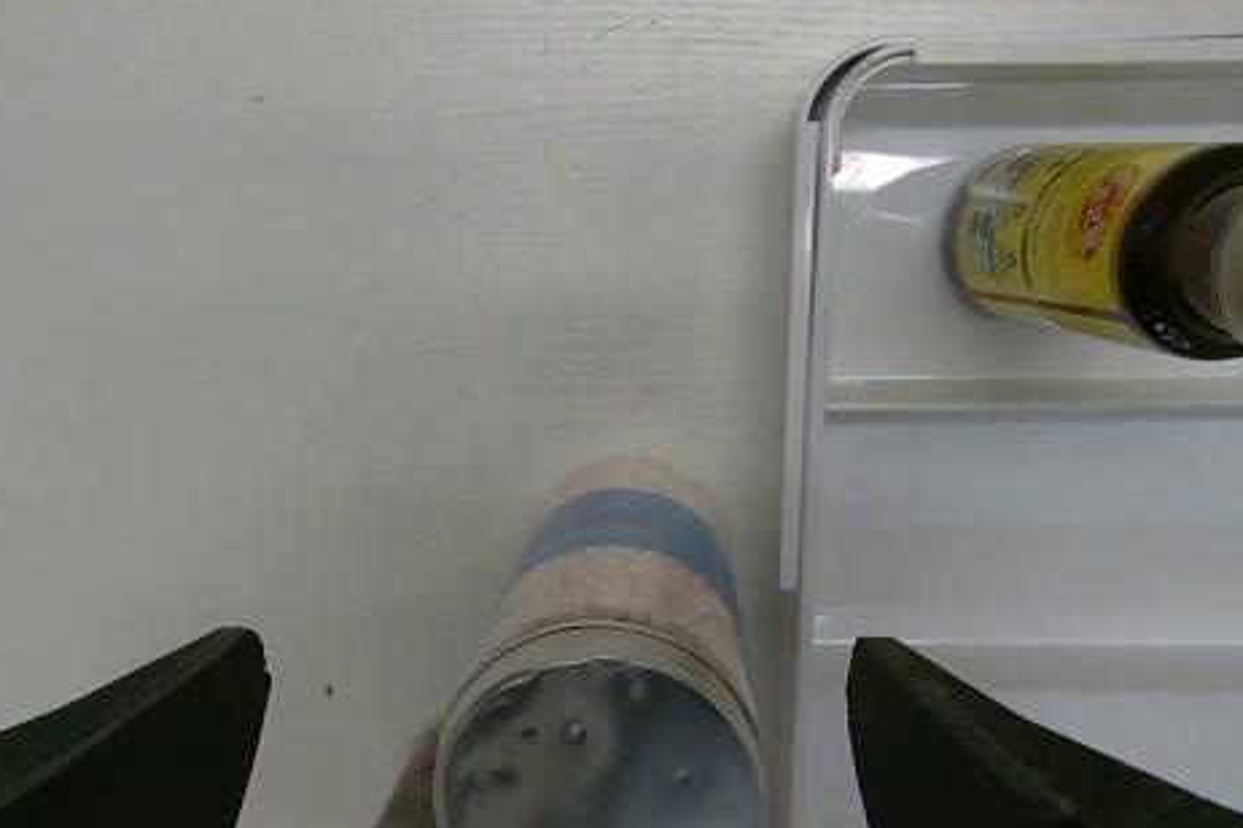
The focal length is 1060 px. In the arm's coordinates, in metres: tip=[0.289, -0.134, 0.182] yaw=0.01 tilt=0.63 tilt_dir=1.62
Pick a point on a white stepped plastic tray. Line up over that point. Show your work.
White stepped plastic tray: at (1195, 563)
Spot straight below the gripper: (590, 471)
Error right in the picture ≈ 0.176 m
Error up in the picture ≈ -0.030 m
Picture right, in the arm's axes = (cos(yaw), sin(yaw)) = (cos(0.01), sin(0.01)) = (1.000, 0.010)
Picture up, in the arm's axes = (-sin(yaw), cos(yaw)) = (-0.010, 1.000)
Move = error right × picture right + error up × picture up = 0.176 × (1.000, 0.010) + (-0.030) × (-0.010, 1.000) = (0.176, -0.028) m
New position = tip + move = (0.289, -0.134) + (0.176, -0.028) = (0.465, -0.162) m
Length of the move = √(0.176² + (-0.028)²) = 0.178 m
Lined up before moving (within 0.02 m)? 0.178 ≥ 0.02, so no
